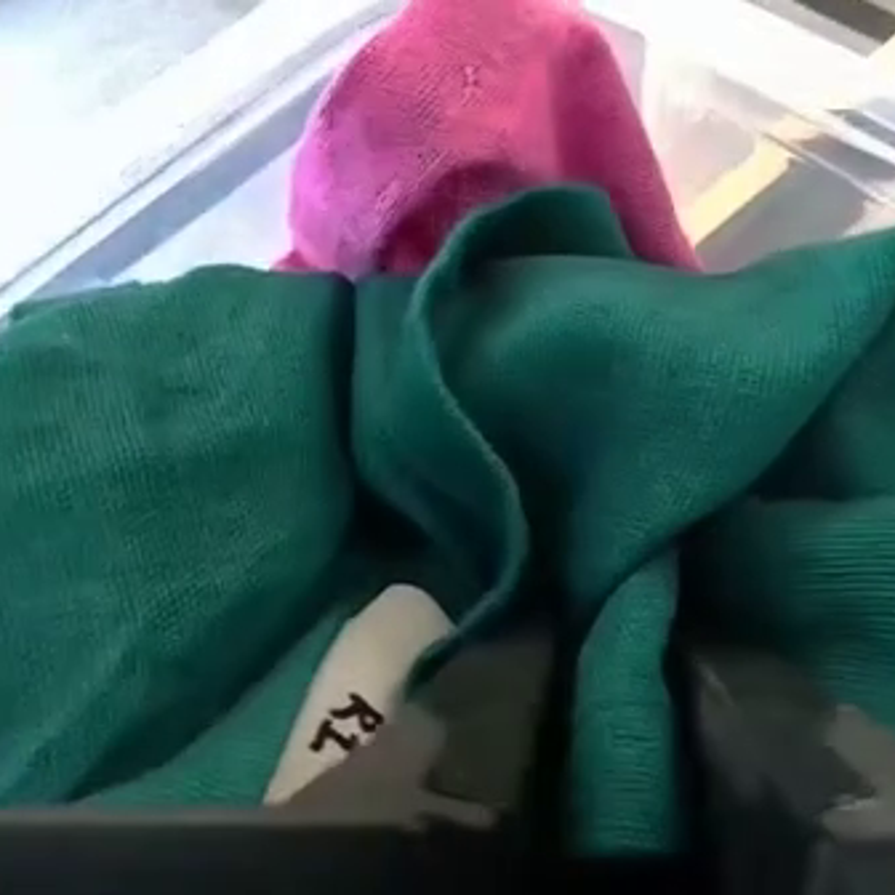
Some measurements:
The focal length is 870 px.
distance gripper fingertips→the green towel near column 552, row 534? Measure in millimeters. Roughly is fine. Number only.
23

What does the arm have to do, in the gripper's frame, to bring its fingertips to the magenta towel near column 470, row 134? Measure in millimeters. Roughly is fine. Number only. Use signs: + is right and up and forward.
(-18, 60, 20)

